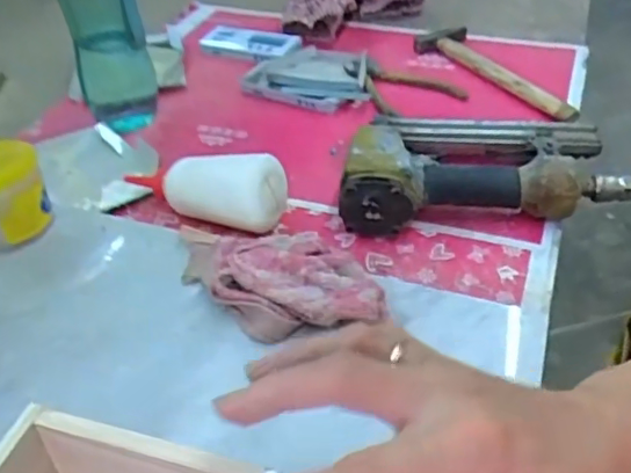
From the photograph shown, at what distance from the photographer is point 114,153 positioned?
2.254 ft

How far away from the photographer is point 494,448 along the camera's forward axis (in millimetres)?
238

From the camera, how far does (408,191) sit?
52.8cm

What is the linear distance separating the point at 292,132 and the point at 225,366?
32.2 cm

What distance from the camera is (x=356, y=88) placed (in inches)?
29.62

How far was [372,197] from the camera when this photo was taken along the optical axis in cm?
52.3

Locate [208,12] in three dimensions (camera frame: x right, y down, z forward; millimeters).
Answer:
(-162, -338, 990)

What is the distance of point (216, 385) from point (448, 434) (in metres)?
0.22

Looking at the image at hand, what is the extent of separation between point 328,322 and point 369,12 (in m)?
0.63

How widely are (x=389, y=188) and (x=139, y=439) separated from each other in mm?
296

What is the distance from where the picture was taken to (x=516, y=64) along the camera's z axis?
91.7 cm

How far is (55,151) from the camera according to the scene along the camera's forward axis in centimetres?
68.1

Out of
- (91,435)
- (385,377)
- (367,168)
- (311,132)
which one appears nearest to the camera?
(385,377)

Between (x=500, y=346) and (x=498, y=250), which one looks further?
(x=498, y=250)

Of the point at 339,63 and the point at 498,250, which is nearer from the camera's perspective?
the point at 498,250

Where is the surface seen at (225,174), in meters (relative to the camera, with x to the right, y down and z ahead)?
(-0.076, -0.052, 0.554)

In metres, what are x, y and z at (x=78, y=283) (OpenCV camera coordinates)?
(-0.182, 0.036, 0.504)

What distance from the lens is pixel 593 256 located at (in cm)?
153.9

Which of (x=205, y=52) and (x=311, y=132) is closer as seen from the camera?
(x=311, y=132)

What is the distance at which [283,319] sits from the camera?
0.45 m

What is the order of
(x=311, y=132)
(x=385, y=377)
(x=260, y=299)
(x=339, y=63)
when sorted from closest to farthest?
(x=385, y=377)
(x=260, y=299)
(x=311, y=132)
(x=339, y=63)

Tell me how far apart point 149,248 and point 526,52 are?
0.60 meters

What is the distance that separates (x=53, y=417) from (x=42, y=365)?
0.15 metres
